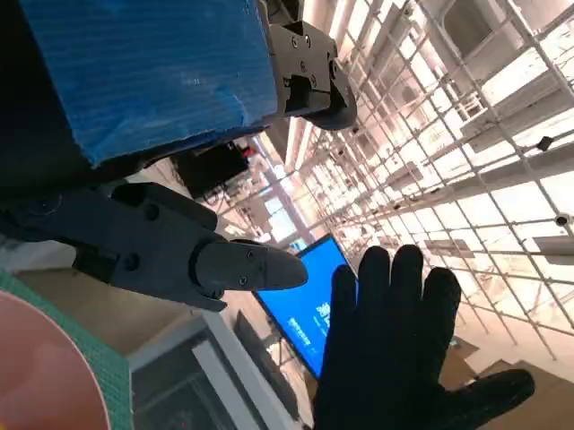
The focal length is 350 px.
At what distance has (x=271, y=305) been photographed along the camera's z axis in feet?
3.642

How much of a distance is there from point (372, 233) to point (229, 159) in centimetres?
499.1

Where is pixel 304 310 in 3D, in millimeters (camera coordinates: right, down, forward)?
(60, 297, 1124)

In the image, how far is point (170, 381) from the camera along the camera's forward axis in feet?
3.549

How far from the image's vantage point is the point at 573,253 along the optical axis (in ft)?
9.761

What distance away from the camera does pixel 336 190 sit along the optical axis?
6.122 meters

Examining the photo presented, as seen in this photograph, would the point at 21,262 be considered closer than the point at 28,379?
No

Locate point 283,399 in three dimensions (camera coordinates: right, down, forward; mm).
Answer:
(-6, 575, 1100)

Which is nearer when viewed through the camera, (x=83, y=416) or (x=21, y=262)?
(x=83, y=416)

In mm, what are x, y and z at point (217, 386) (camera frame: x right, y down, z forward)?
(-193, 479, 989)

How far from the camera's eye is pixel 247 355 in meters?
1.006

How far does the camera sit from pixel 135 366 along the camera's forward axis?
107.4cm

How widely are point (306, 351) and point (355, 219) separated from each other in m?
5.212

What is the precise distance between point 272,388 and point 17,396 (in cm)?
85.0

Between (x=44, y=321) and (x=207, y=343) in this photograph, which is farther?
(x=207, y=343)

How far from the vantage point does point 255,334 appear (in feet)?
3.997

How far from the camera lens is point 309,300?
3.679ft

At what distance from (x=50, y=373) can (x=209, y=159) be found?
142.4 centimetres

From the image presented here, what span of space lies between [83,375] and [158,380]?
0.865m

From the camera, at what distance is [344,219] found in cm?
619.8

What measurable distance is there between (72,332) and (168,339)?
2.256 ft
